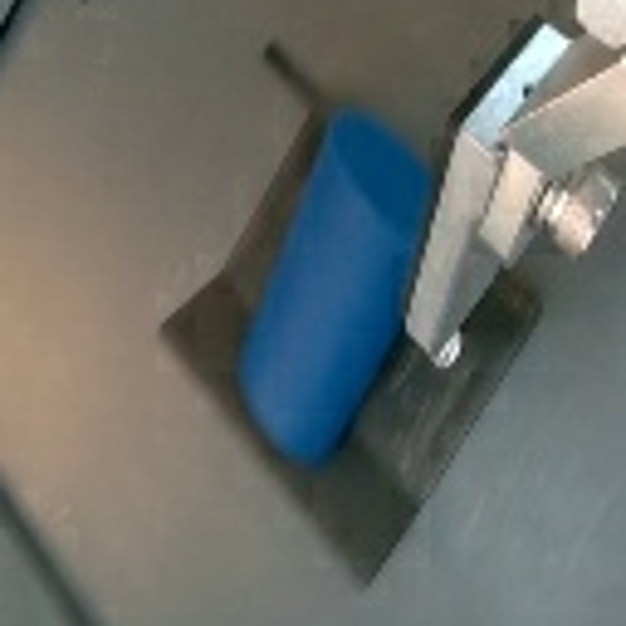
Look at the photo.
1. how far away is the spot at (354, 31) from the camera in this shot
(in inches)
13.9 in.
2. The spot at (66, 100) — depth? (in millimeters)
394 mm.
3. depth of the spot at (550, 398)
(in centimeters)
32.5 cm.
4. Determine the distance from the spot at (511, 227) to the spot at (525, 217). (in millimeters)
2 mm.
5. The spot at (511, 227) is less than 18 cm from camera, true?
Yes.
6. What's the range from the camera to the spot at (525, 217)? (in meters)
0.107 m.
